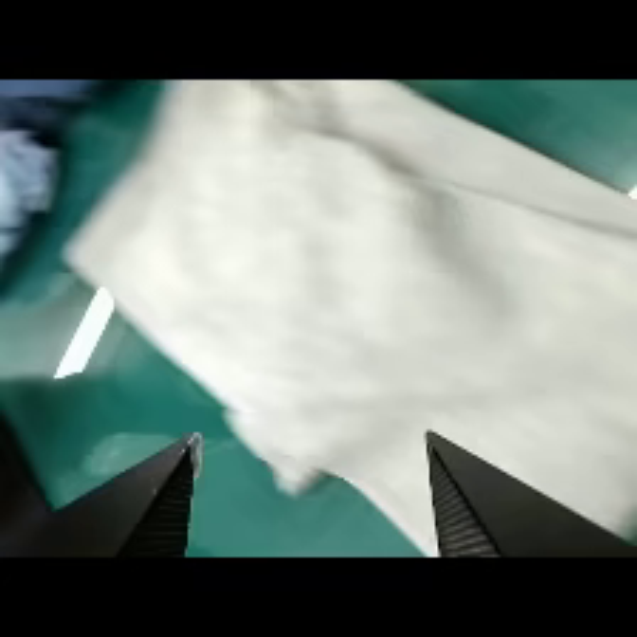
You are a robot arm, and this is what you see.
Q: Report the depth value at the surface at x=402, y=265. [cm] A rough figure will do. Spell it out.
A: twenty-eight centimetres
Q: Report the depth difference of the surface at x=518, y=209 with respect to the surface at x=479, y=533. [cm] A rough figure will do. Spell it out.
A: thirteen centimetres
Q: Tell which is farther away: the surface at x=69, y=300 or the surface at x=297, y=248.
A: the surface at x=69, y=300
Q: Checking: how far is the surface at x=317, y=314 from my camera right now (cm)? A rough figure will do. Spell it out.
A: thirty-one centimetres
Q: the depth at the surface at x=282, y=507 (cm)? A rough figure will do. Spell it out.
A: thirty-four centimetres
